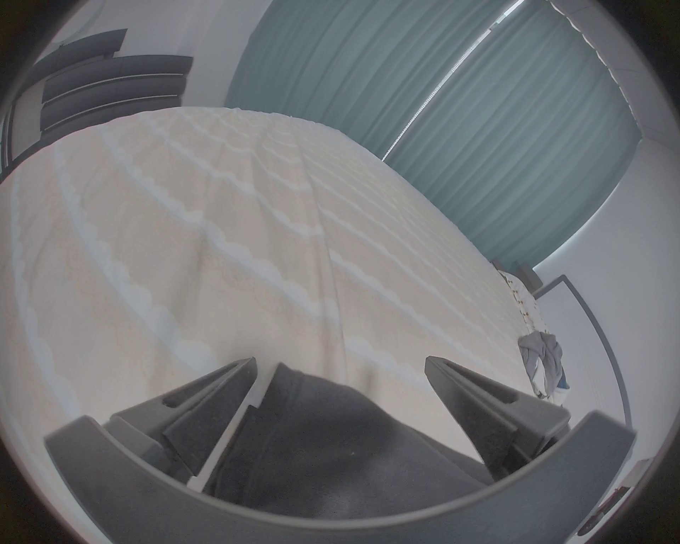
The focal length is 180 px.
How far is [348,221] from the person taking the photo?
0.849 ft

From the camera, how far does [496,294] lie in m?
0.587

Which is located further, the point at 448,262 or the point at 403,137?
the point at 403,137

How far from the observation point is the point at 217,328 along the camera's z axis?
97 mm

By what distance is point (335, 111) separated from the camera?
1181mm

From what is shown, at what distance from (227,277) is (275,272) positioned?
3.8 cm

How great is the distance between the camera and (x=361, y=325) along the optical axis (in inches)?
6.27

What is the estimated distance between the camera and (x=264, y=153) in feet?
0.860

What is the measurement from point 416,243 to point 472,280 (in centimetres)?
27.4

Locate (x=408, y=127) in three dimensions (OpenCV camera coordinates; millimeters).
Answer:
(513, -1084, 1102)

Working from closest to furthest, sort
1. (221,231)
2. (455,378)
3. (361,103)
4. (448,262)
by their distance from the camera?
(455,378), (221,231), (448,262), (361,103)

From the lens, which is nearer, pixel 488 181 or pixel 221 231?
pixel 221 231

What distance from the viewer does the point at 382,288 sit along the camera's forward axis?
0.208 meters

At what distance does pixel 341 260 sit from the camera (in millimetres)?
197

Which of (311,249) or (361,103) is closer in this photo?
(311,249)

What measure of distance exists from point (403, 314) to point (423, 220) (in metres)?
0.439

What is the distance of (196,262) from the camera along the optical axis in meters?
0.110

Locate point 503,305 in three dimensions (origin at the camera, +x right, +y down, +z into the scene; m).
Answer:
(0.643, 0.130, 0.566)

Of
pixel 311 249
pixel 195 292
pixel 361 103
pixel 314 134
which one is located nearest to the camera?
pixel 195 292

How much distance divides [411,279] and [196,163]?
0.328 meters

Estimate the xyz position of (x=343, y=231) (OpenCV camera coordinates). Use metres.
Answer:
(0.005, -0.053, 0.234)

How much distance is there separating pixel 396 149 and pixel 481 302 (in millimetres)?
1316

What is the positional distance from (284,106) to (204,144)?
1714 millimetres
